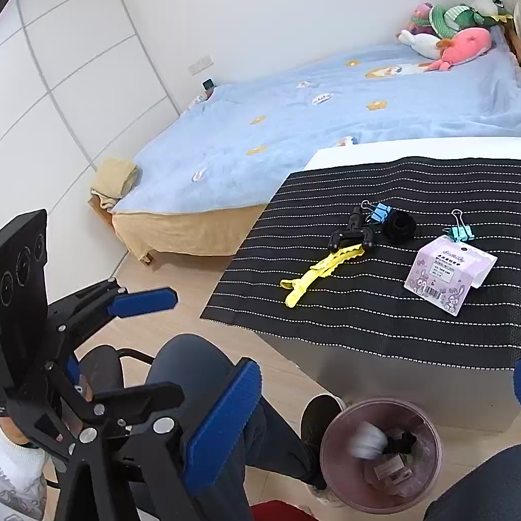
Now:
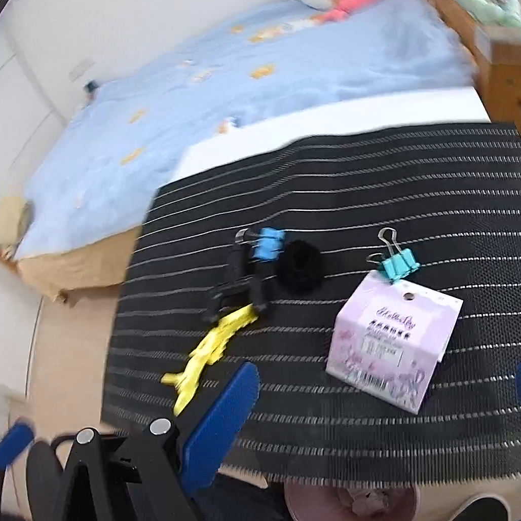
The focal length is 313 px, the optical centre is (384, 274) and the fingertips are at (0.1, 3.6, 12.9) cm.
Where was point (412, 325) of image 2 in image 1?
[463, 260]
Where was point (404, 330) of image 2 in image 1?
[457, 261]
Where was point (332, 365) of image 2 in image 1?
[408, 282]
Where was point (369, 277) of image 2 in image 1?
[442, 237]
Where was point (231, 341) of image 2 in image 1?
[340, 266]
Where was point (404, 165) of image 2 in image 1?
[475, 182]
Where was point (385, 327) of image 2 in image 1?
[446, 259]
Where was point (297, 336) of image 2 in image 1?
[388, 266]
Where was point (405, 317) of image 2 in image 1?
[459, 256]
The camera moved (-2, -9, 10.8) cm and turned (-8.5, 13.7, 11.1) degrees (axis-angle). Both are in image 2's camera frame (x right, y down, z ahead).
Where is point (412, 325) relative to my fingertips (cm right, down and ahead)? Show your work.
In image 1: (463, 260)
Lens distortion: small
Corrected for the turn = (463, 260) rotated by (8.5, -13.7, -11.1) degrees = (379, 206)
Shift in y = 206 − 325 = -119 px
Pixels from centre = 206 − 274 = -68 px
Depth = (focal length × move down − pixels from centre × move ahead) / shift = (313 × (-9) − (-68) × 10.8) / (-119) = (-2817 − (-734.4)) / (-119) = -2082.6 / (-119) = 17.5 cm
Right of the camera = (x − centre x) × depth / focal length = (412 − 384) × 17.5 / 313 = 1.6 cm
Down from the camera = (y − centre y) × depth / focal length = (325 − 274) × 17.5 / 313 = 2.9 cm
Offset = (right, down, depth) − fingertips = (1.6, 2.9, 17.5) − (0.1, 3.6, 12.9) = (1.5, -0.7, 4.6) cm
Between the fingers? no
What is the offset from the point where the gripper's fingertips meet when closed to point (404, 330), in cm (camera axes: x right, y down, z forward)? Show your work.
In image 1: (457, 261)
Lens distortion: small
Corrected for the turn = (457, 261) rotated by (8.5, -13.7, -11.1) degrees = (374, 208)
Shift in y = 208 − 330 = -122 px
Pixels from centre = 208 − 274 = -66 px
Depth = (focal length × move down − pixels from centre × move ahead) / shift = (313 × (-9) − (-66) × 10.8) / (-122) = (-2817 − (-712.8)) / (-122) = -2104.2 / (-122) = 17.2 cm
Right of the camera = (x − centre x) × depth / focal length = (404 − 384) × 17.2 / 313 = 1.1 cm
Down from the camera = (y − centre y) × depth / focal length = (330 − 274) × 17.2 / 313 = 3.1 cm
Offset = (right, down, depth) − fingertips = (1.1, 3.1, 17.2) − (0.1, 3.6, 12.9) = (1.0, -0.5, 4.3) cm
Between the fingers? no
